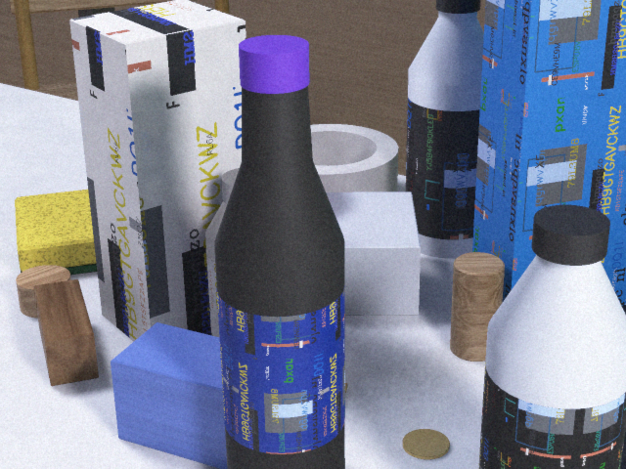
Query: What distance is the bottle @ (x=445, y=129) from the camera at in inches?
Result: Around 29.9 in
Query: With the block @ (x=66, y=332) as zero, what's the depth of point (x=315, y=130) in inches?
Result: Around 10.1 in
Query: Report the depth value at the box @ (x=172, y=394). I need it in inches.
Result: Around 22.7 in
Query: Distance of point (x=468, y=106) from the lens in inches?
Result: Around 29.6 in
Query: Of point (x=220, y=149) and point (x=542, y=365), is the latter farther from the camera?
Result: No
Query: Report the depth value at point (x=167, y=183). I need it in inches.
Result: Around 25.4 in
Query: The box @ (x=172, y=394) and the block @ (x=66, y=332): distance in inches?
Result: Around 4.2 in
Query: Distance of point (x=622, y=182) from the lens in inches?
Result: Around 26.0 in
